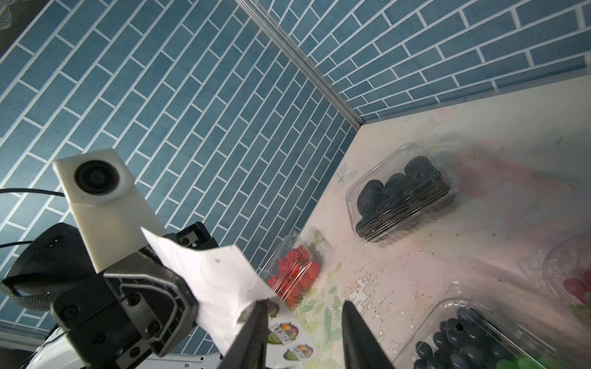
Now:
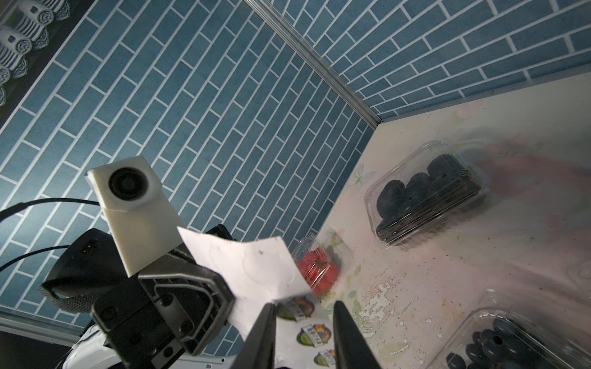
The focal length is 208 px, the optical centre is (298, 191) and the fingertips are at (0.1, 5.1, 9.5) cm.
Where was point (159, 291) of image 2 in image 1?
[125, 290]
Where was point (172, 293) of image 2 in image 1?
[140, 293]
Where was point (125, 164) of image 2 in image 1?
[94, 157]
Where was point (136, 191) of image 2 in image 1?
[105, 186]
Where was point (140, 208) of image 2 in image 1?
[109, 203]
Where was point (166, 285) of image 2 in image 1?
[131, 285]
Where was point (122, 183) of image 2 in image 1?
[90, 176]
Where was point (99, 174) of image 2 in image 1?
[63, 166]
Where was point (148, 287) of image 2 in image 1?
[114, 286]
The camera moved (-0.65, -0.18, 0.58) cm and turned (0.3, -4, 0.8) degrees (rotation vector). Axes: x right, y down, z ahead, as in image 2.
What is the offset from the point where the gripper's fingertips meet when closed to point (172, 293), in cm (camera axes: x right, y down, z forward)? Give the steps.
In image 1: (140, 293)
Lens distortion: small
Corrected for the turn = (140, 293) rotated by (-0.3, 4, -0.8) degrees = (163, 291)
Shift in x = 163 - 172 = -9 px, too small to triangulate
Depth: about 13.5 cm
Right of the camera: about -8.2 cm
Down from the camera: about 6.2 cm
From the fingertips = (right, down, depth) - fingertips = (-8.2, 6.2, 13.5) - (0.1, 5.1, 9.5) = (-8.3, 1.1, 4.0) cm
Between the fingers? no
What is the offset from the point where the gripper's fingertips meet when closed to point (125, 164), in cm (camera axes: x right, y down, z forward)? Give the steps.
In image 1: (94, 157)
Lens distortion: small
Corrected for the turn = (94, 157) rotated by (-0.3, 4, -0.8) degrees = (120, 163)
Shift in x = 120 - 125 = -5 px, too small to triangulate
Depth: about 15.9 cm
Right of the camera: about -13.2 cm
Down from the camera: about -1.9 cm
From the fingertips = (right, down, depth) - fingertips = (-13.2, -1.9, 15.9) - (0.1, 5.1, 9.5) = (-13.3, -7.0, 6.4) cm
Between the fingers? no
